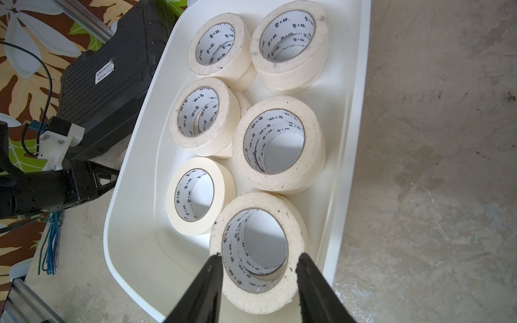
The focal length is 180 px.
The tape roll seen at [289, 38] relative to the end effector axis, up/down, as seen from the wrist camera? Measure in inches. up: 4.9 inches
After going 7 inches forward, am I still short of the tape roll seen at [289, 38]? yes
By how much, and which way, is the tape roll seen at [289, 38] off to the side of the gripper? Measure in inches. right: 2.1 inches
